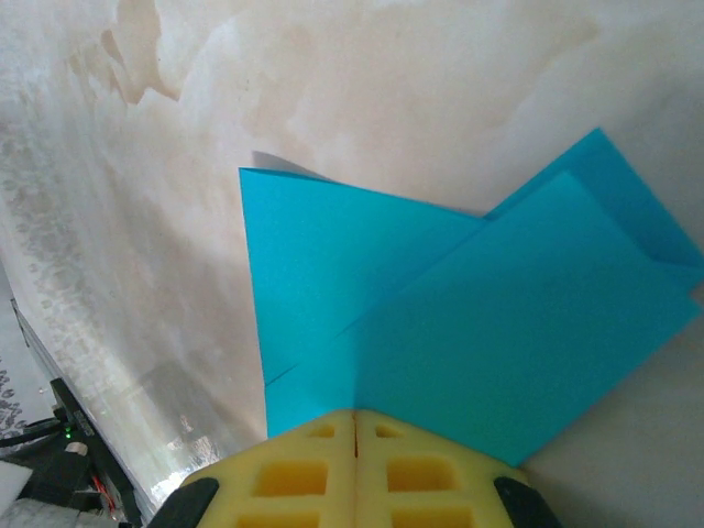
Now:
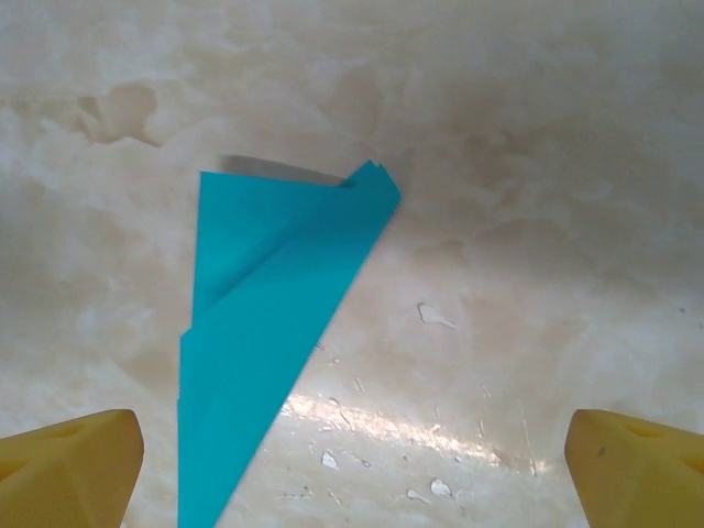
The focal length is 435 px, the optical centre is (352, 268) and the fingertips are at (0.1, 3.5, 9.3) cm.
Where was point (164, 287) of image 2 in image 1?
[224, 321]
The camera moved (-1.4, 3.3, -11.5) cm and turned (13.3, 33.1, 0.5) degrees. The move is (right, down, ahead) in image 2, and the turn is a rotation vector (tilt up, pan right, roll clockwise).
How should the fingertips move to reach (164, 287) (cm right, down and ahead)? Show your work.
Same point in image 1: (224, 321)
Lens distortion: small
With the camera's turn undone = (224, 321) rotated by (-13.3, -33.1, -0.5) degrees = (-188, 491)
Shift in x = -188 - 164 = -352 px
Pixels from centre = -188 - 352 = -540 px
Depth = (focal length * move right - pixels from centre * move ahead) / shift = (435 * (-1.4) - (-540) * (-11.5)) / (-352) = (-609 - 6210) / (-352) = -6819 / (-352) = 19.4 cm
Right of the camera = (x - centre x) * depth / focal length = (164 - 352) * 19.4 / 435 = -8.4 cm
Down from the camera = (y - centre y) * depth / focal length = (287 - 268) * 19.4 / 435 = 0.8 cm
From the fingertips = (right, down, depth) - fingertips = (-8.4, 0.8, 19.4) - (0.1, 3.5, 9.3) = (-8.5, -2.7, 10.1) cm
Between the fingers? no
